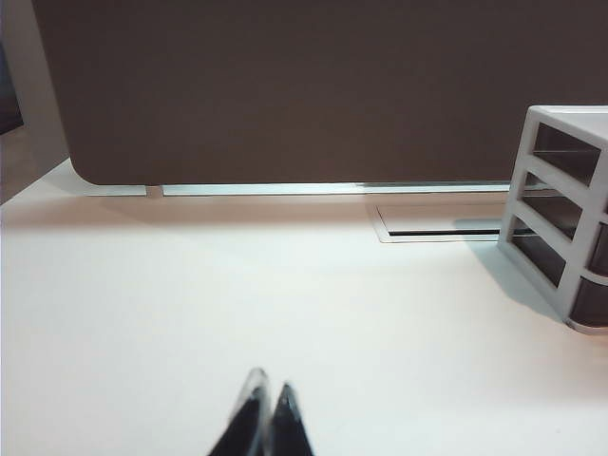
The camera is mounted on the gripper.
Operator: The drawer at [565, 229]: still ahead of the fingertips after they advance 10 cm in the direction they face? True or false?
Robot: true
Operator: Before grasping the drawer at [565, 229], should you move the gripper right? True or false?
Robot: true
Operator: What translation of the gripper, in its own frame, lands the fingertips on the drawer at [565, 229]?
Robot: right 23.1 cm; down 10.7 cm; forward 27.3 cm
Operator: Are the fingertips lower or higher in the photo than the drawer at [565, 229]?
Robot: lower
